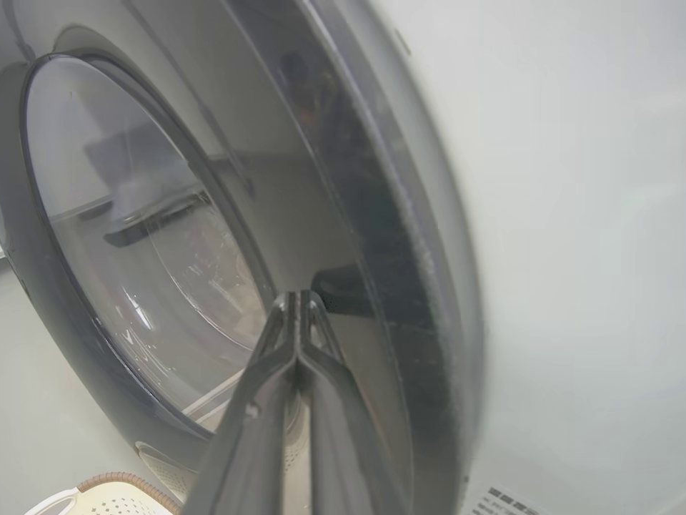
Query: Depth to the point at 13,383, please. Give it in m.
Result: 0.653 m
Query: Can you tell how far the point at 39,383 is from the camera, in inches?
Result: 26.1 in
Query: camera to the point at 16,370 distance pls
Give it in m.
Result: 0.678 m
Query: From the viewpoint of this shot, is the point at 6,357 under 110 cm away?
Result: yes
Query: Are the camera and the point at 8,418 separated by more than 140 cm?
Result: no
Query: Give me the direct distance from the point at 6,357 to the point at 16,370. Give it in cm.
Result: 5.9 cm
